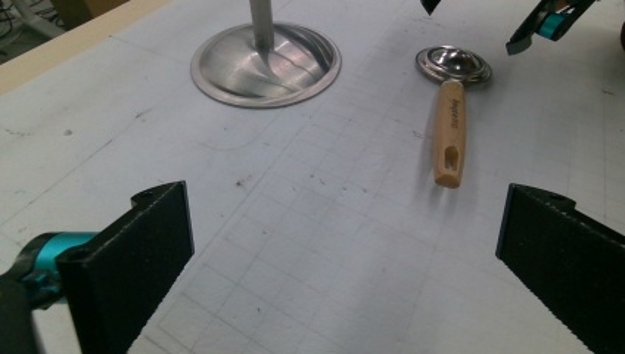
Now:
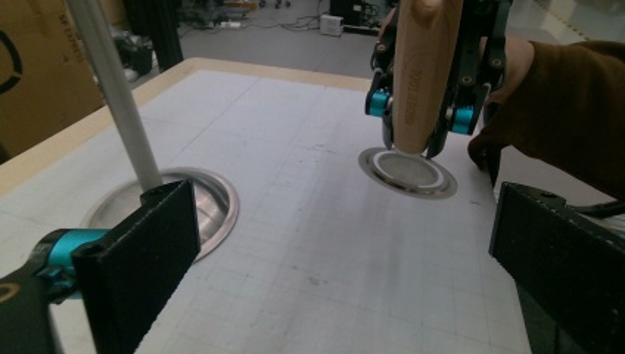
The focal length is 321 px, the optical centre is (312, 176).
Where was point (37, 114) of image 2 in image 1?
out of view
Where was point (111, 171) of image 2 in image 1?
[215, 19]
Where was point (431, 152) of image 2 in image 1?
moved
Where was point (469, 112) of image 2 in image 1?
moved
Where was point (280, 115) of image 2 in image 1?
out of view
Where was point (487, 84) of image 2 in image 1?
moved
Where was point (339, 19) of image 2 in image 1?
out of view
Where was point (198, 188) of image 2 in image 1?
[300, 40]
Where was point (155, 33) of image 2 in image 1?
out of view
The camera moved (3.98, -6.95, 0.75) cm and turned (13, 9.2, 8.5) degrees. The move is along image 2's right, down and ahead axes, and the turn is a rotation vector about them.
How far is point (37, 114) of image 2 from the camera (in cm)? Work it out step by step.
In image 1: out of view, so can't triangulate
Depth ≈ 138.0 cm
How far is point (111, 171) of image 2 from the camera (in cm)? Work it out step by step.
In image 1: (215, 19)
Lens distortion: small
Corrected for the turn = (215, 19) rotated by (-13, -9.2, -8.5) degrees = (148, 113)
Disparity in y = 113 - 171 = -58 px
Pixels from centre = 113 - 176 = -63 px
Depth = (focal length * move down - pixels from centre * move ahead) / disparity = (321 * (-6.95) - (-63) * 0.75) / (-58) = (-2230.95 - (-47.25)) / (-58) = -2183.7 / (-58) = 37.6 cm
